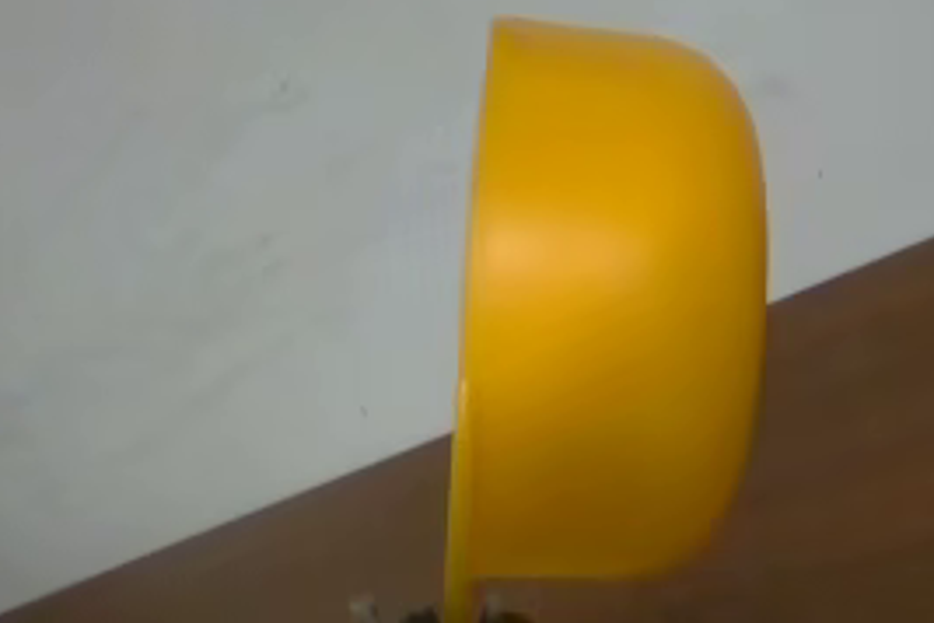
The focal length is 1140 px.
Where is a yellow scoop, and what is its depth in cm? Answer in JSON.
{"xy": [613, 274], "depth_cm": 9.3}
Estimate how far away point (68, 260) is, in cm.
57.0
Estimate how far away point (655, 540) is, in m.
0.099
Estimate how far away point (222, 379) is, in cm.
60.1
